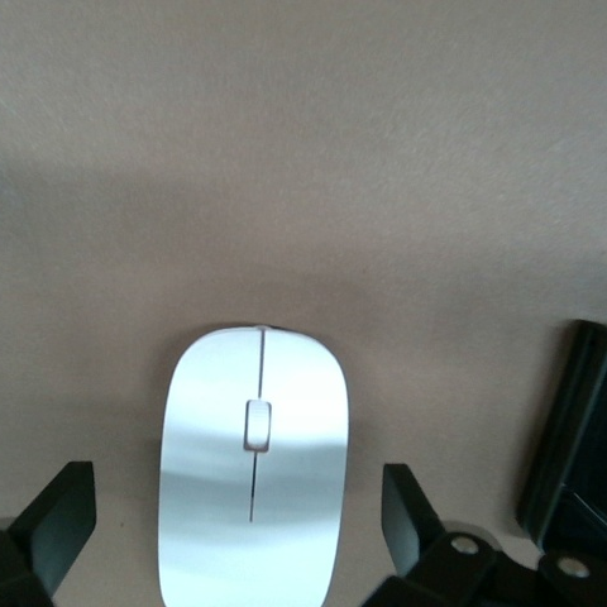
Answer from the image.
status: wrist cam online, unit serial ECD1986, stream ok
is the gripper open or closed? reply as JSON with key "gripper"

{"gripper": "open"}

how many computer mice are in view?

Just one

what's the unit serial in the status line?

The unit serial is ECD1986.

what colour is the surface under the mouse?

The surface is a brownish beige.

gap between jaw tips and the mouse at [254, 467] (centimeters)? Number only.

3.0

